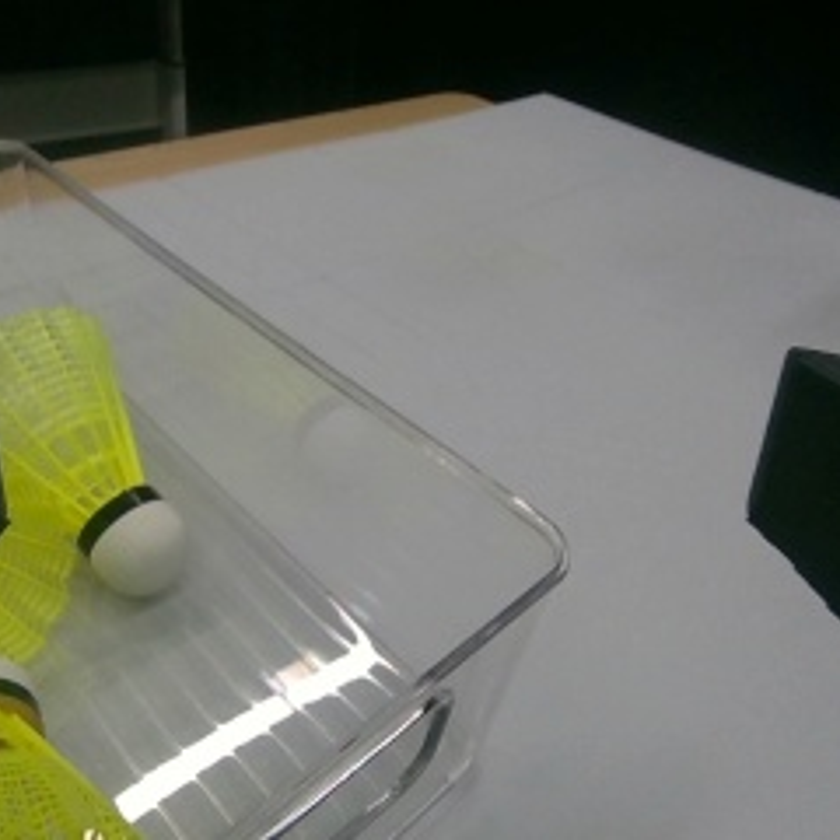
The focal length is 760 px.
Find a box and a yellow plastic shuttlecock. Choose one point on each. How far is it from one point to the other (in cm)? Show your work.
Box: pixel (271, 701), depth ≈ 19.8 cm
Yellow plastic shuttlecock: pixel (57, 411), depth ≈ 21.3 cm
Difference across the image ≈ 9.8 cm
Depth difference = 21.3 − 19.8 = 1.5 cm
Total distance = √(difference across the image² + depth difference²) = √(9.8² + 1.5²) = 9.9 cm
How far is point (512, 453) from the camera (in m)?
0.29
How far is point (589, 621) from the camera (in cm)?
23.0
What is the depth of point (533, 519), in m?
0.15
